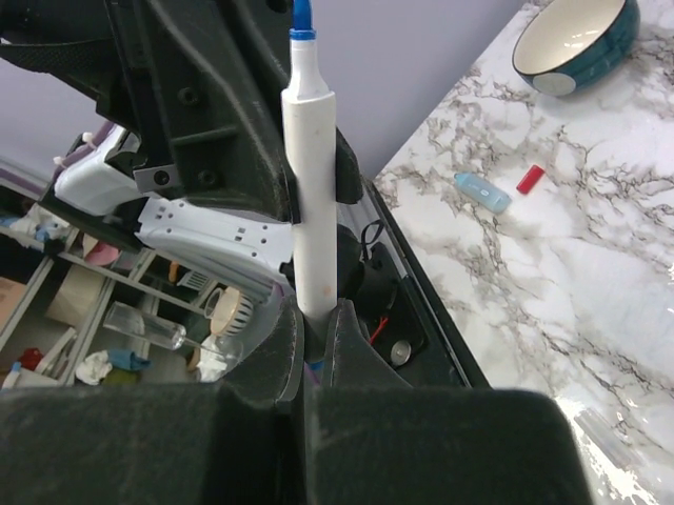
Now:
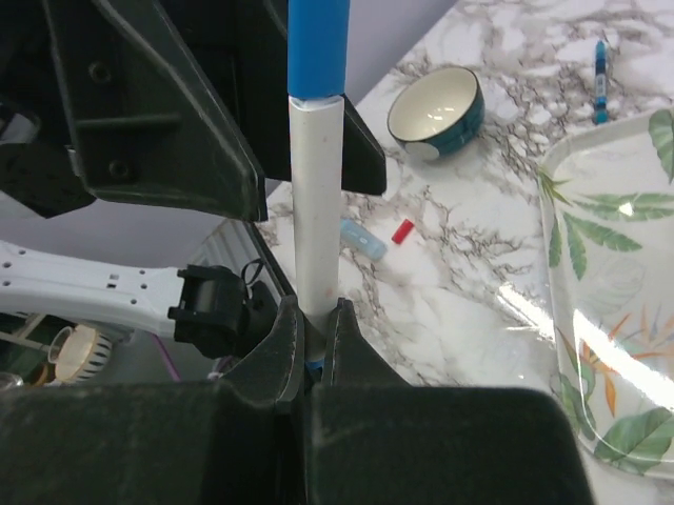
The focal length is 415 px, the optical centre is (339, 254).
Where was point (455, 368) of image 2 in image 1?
[589, 327]
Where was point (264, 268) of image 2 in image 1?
[384, 230]
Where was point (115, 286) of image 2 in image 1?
[241, 239]
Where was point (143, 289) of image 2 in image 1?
[263, 244]
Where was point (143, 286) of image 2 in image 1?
[263, 241]
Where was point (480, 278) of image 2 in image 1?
[627, 223]
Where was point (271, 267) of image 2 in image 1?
[391, 229]
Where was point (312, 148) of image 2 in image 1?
moved
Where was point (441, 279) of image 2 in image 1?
[576, 228]
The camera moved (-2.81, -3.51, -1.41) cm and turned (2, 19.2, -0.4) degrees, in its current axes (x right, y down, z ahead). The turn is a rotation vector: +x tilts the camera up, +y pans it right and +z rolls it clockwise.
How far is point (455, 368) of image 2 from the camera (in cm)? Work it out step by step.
In image 1: (589, 327)
Lens distortion: small
Without the rotation = (589, 327) rotated by (-2, -19.2, 0.4) degrees = (427, 333)
Disparity in y = 333 - 368 = -35 px
Pixels from centre = 333 - 254 = 79 px
Depth = (focal length * move down - pixels from centre * move ahead) / disparity = (415 * (-3.51) - 79 * (-1.41)) / (-35) = (-1456.65 - (-111.39)) / (-35) = -1345.26 / (-35) = 38.4 cm
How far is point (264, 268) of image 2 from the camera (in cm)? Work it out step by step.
In image 1: (384, 230)
Lens distortion: small
Without the rotation = (384, 230) rotated by (-2, -19.2, 0.4) degrees = (243, 244)
Disparity in y = 244 - 268 = -24 px
Pixels from centre = 244 - 254 = -10 px
Depth = (focal length * move down - pixels from centre * move ahead) / disparity = (415 * (-3.51) - (-10) * (-1.41)) / (-24) = (-1456.65 - 14.1) / (-24) = -1470.75 / (-24) = 61.3 cm
